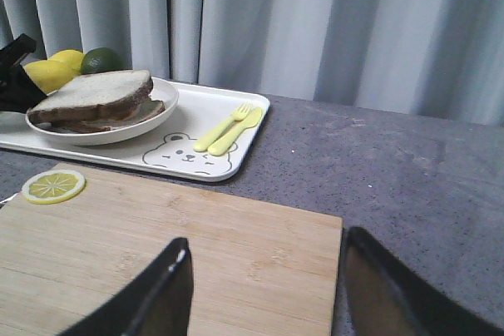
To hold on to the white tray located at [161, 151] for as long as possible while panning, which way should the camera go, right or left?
left

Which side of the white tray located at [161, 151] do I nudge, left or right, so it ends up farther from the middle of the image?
right

